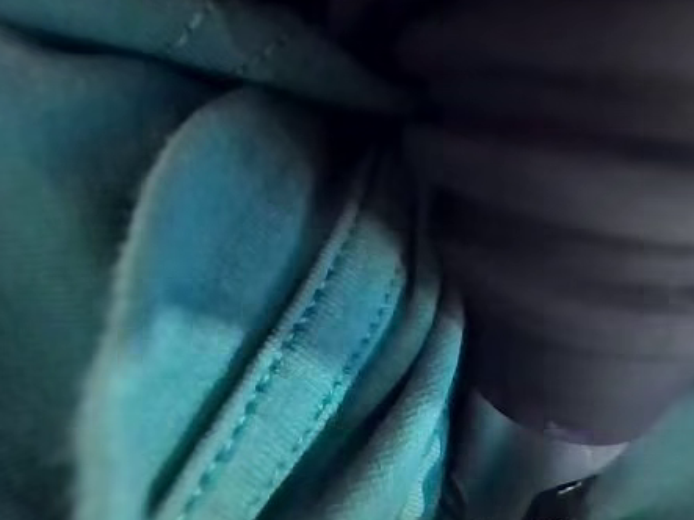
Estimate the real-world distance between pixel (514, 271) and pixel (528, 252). About 0.3 cm
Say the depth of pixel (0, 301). About 6.0 cm
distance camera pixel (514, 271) About 6.2 cm
